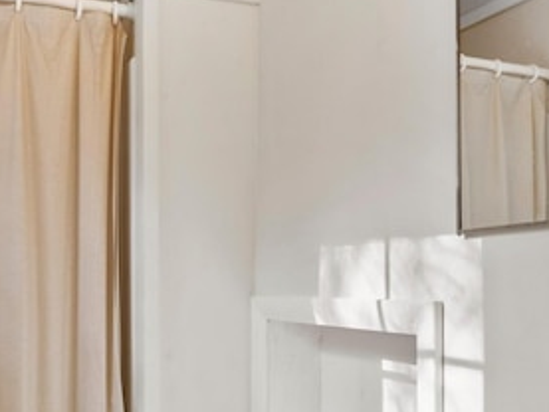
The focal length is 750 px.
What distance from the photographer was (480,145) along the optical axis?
1.23 metres

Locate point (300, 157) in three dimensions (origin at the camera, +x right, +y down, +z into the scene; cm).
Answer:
(6, -11, 178)

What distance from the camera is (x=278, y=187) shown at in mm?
1874

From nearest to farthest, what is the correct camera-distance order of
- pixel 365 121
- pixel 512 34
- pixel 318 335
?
pixel 512 34 → pixel 365 121 → pixel 318 335

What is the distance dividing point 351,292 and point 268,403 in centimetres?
44

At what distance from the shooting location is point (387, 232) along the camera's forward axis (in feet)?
4.72

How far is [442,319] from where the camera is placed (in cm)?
127

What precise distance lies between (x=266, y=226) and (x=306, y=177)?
0.23 metres

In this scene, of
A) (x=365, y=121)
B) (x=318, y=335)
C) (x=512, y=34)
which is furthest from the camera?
(x=318, y=335)

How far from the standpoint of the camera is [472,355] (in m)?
1.20

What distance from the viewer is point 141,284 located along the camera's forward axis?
6.10ft

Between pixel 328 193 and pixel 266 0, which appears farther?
pixel 266 0

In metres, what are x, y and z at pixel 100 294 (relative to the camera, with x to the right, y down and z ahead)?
(-0.45, 0.23, 1.88)

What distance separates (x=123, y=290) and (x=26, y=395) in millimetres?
408

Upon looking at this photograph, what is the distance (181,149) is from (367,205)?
0.62 meters

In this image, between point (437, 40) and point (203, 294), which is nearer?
point (437, 40)

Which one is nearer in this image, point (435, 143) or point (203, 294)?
point (435, 143)

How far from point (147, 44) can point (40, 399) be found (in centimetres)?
94

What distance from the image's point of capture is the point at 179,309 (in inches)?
74.0

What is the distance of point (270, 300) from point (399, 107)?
63cm

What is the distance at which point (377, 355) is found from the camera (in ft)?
5.11

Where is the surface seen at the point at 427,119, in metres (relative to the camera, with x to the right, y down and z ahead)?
(0.27, -0.15, 1.36)

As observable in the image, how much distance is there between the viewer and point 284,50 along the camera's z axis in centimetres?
189
